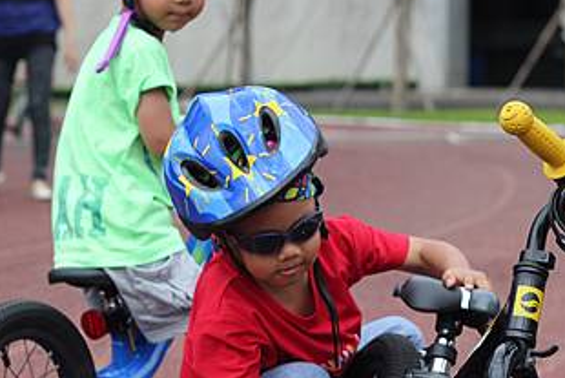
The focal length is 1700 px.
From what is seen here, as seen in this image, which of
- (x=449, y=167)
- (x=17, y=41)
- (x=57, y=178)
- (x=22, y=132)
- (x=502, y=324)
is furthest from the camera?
(x=22, y=132)

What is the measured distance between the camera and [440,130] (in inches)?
810

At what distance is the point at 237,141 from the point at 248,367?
20.9 inches

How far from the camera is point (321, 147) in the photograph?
384cm

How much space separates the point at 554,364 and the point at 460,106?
21.8 m

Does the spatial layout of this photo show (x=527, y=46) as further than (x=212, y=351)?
Yes

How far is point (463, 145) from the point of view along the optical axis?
711 inches

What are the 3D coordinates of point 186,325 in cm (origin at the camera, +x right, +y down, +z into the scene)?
(-26, 37, 462)

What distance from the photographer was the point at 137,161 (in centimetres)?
463

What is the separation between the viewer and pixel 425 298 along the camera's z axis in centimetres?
372

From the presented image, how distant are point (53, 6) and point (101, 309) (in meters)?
6.72

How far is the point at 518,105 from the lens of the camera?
11.0ft

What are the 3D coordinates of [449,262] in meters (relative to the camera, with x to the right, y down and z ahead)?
(0.40, 0.18, 4.08)

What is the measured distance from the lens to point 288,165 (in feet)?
12.3

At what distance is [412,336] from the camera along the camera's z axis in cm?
412

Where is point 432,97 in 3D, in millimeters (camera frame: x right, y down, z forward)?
(2747, -1665, 30935)

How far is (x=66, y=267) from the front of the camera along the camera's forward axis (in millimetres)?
4532

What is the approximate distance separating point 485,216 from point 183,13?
679cm

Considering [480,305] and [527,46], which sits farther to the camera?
[527,46]

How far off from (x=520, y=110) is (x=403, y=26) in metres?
22.1

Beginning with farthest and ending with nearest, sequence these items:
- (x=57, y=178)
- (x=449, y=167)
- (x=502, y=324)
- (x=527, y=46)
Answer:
(x=527, y=46) → (x=449, y=167) → (x=57, y=178) → (x=502, y=324)

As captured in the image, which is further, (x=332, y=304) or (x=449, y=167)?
(x=449, y=167)

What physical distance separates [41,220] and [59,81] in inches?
782
